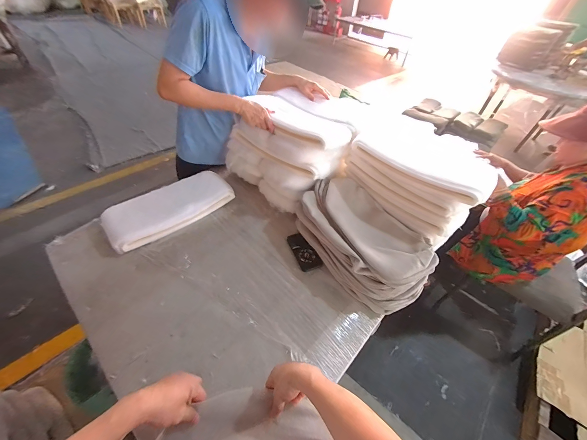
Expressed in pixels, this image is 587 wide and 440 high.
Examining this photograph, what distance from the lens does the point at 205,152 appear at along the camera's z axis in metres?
1.149

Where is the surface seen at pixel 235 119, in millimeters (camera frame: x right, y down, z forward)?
(-245, -424, 1047)

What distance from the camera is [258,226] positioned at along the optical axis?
3.316 feet

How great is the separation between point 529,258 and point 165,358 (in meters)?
1.519

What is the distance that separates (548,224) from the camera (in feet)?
3.291

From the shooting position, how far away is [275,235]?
38.39 inches

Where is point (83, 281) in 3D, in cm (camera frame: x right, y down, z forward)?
(-65.9, 19.5, 78.3)

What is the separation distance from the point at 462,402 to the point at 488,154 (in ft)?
4.421

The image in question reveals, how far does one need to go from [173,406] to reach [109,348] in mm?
361

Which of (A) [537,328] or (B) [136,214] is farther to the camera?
(A) [537,328]

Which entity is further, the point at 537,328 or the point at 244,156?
the point at 537,328

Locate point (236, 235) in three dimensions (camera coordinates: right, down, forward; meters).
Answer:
(-0.221, 0.059, 0.967)

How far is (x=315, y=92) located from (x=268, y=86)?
0.730ft

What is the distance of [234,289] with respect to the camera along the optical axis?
2.622 feet

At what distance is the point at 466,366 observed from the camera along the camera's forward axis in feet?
4.415

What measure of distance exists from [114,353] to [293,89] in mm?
1214

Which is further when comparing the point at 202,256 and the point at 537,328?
the point at 537,328

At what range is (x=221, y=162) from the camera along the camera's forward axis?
47.91 inches

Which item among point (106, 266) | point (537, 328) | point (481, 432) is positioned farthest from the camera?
point (537, 328)

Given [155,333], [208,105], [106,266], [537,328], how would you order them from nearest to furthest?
1. [155,333]
2. [106,266]
3. [208,105]
4. [537,328]

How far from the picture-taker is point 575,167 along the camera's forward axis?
101.7 cm

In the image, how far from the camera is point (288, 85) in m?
1.195

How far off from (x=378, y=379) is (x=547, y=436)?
0.722 metres
